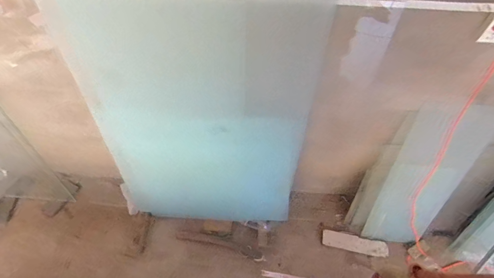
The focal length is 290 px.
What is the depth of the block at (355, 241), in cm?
160.1
